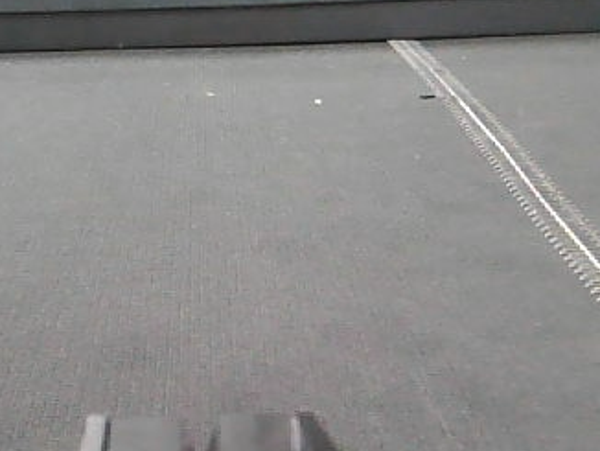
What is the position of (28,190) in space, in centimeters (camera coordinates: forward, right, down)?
(58.2, -17.7, -2.3)

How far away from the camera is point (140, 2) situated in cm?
92.5

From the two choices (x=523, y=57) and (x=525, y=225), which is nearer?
(x=525, y=225)

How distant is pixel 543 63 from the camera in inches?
33.94

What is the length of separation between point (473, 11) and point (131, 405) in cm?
69.3

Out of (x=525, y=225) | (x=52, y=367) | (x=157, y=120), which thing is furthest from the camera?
(x=157, y=120)

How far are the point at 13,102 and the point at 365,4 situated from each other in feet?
1.229

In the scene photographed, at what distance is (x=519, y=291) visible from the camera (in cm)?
46.2

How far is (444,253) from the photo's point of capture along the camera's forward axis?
500mm

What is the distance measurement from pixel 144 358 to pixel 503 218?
0.244 metres

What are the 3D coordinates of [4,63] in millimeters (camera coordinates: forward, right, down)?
(879, -292, -161)

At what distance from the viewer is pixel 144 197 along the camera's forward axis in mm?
576

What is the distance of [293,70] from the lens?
858 millimetres

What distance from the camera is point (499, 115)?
729 mm

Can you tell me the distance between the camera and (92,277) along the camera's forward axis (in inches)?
18.64

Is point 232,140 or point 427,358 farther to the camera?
point 232,140

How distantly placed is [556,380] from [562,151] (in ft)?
0.983

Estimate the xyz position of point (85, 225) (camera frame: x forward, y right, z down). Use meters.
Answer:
(0.537, -0.128, 0.000)

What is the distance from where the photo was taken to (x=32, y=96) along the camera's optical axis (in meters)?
0.778

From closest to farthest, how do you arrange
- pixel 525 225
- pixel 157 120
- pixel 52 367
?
pixel 52 367
pixel 525 225
pixel 157 120

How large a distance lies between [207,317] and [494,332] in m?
0.131

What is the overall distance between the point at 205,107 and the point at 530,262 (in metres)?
0.347

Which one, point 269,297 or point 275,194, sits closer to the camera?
point 269,297
